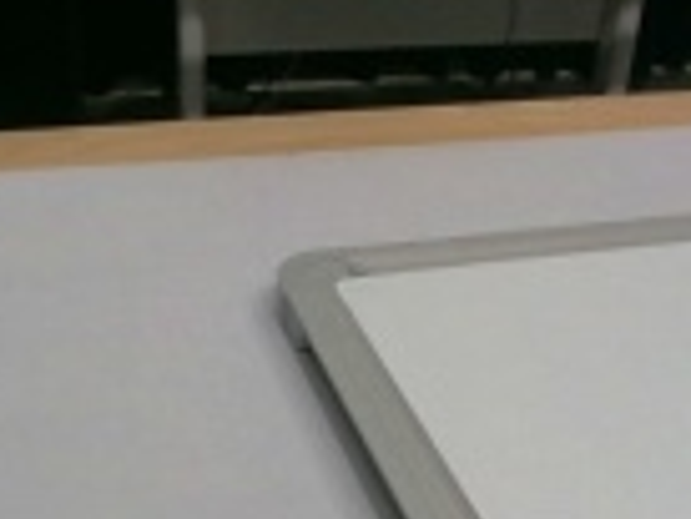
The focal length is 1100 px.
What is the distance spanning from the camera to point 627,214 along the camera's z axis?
42.4 cm

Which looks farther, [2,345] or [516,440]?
[2,345]

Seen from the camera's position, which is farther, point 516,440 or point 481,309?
point 481,309

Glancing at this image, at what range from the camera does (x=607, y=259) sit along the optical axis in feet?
1.21

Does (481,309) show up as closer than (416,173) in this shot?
Yes

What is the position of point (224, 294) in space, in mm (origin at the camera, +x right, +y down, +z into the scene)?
(-39, 12, 356)

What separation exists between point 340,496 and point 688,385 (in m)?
0.11

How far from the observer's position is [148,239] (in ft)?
1.27

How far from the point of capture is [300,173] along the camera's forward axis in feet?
1.46

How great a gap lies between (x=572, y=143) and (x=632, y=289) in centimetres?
15.0

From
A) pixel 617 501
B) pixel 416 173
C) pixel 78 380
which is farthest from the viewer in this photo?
pixel 416 173

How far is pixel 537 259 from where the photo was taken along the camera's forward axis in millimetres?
366

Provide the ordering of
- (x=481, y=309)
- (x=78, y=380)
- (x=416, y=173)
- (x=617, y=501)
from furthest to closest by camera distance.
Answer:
(x=416, y=173) > (x=481, y=309) > (x=78, y=380) > (x=617, y=501)

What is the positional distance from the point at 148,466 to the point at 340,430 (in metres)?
0.05

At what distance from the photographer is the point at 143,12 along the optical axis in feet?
6.54

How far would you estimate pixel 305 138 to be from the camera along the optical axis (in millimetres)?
518

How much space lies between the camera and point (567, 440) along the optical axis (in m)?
0.28

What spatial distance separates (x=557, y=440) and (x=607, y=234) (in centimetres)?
12.4

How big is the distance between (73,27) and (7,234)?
1.68 meters

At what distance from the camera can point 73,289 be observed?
1.160 feet

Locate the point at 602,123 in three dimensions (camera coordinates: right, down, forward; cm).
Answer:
(13.0, -6.8, 56.8)

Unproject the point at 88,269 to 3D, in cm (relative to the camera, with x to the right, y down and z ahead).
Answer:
(-8.6, 0.4, 36.6)

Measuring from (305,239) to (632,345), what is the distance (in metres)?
0.12
